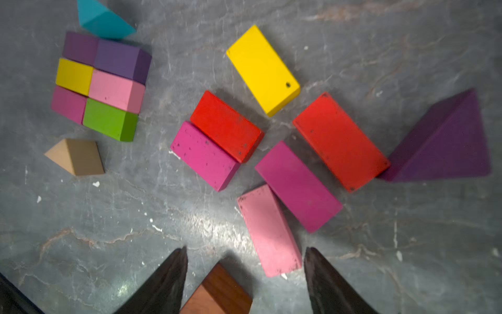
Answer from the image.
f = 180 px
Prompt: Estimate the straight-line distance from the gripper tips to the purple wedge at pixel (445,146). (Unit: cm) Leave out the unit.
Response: 11.7

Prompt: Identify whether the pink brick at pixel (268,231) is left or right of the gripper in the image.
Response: right

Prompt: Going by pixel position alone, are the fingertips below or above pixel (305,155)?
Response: Below

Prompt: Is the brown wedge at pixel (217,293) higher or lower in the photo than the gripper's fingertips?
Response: Lower

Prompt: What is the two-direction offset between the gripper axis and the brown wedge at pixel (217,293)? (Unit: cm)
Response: left by 2.3 / down by 6.1

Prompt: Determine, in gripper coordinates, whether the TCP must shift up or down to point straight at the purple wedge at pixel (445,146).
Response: up

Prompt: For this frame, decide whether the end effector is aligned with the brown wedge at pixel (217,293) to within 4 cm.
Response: Nope

